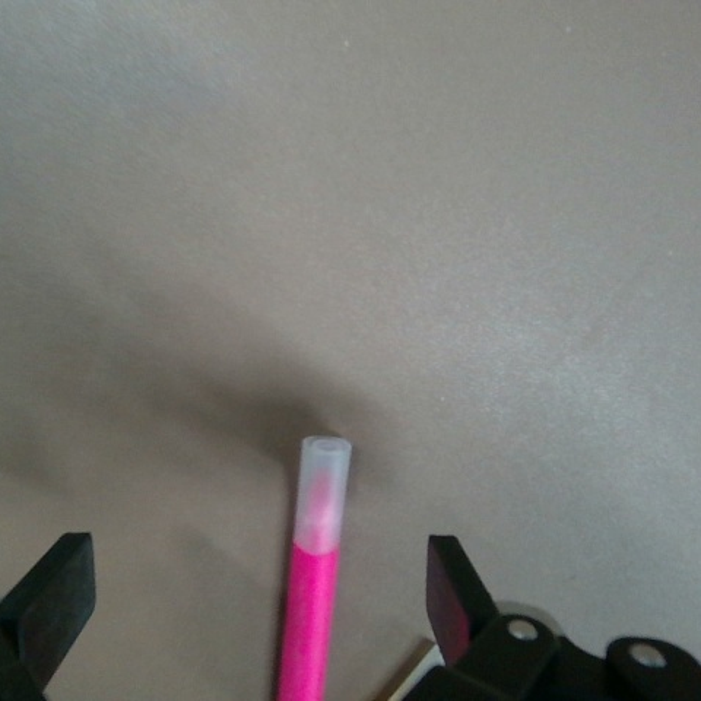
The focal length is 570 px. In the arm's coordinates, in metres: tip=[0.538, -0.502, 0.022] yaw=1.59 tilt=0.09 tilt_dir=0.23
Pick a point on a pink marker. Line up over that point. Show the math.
Pink marker: at (311, 599)
Spot straight below the gripper: (265, 527)
Gap right in the image ≈ 0.015 m
Gap up in the image ≈ -0.022 m
Image right, in the arm's axes = (cos(yaw), sin(yaw)) = (cos(1.59), sin(1.59)) = (-0.019, 1.000)
Image up, in the arm's axes = (-sin(yaw), cos(yaw)) = (-1.000, -0.019)
Move = gap right * image right + gap up * image up = 0.015 * (-0.019, 1.000) + (-0.022) * (-1.000, -0.019) = (0.022, 0.015) m
New position = tip + move = (0.538, -0.502) + (0.022, 0.015) = (0.560, -0.487) m
Length of the move = sqrt(0.022^2 + 0.015^2) = 0.027 m
Lined up already (within 0.02 m)? 0.027 >= 0.02, so no
